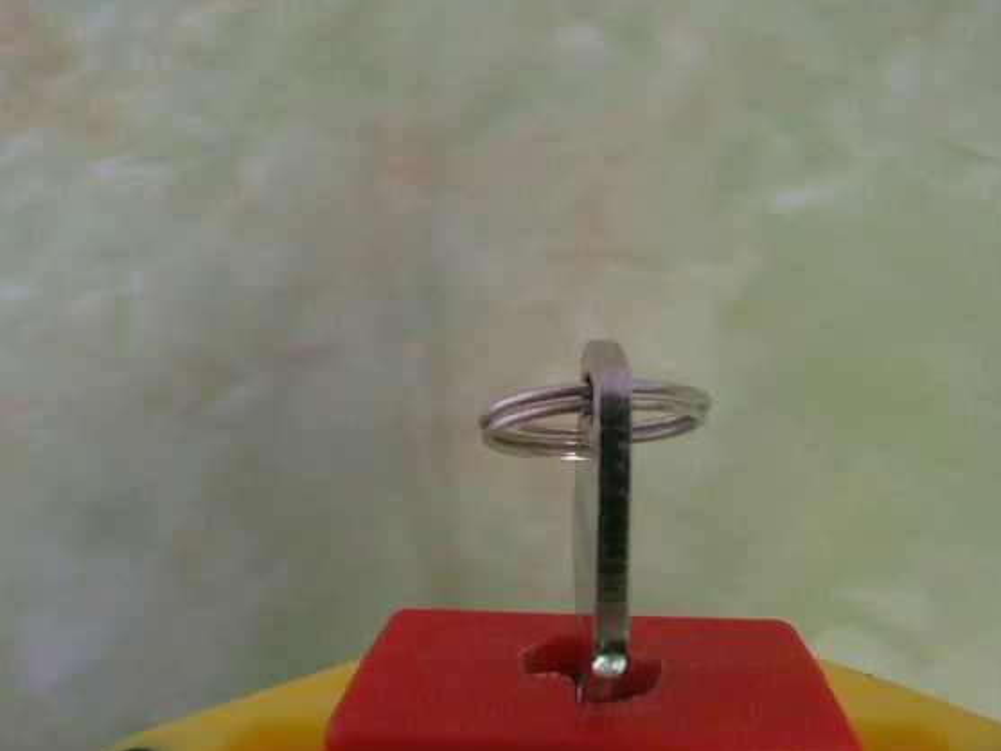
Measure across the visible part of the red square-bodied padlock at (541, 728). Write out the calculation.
True size ≈ 3.9 cm
Endpoints: (329, 728), (850, 728)
Apparent size = 850 − 329 = 521 px
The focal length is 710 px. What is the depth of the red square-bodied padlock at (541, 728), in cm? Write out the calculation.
Distance from the camera = focal length × true size / apparent size = 710 × 3.9 / 521 = 5.3 cm
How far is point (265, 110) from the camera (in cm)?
17.4
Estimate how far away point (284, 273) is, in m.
0.161
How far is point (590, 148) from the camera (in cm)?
15.1
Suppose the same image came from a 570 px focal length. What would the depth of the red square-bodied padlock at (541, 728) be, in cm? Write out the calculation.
Distance from the camera = focal length × true size / apparent size = 570 × 3.9 / 521 = 4.3 cm
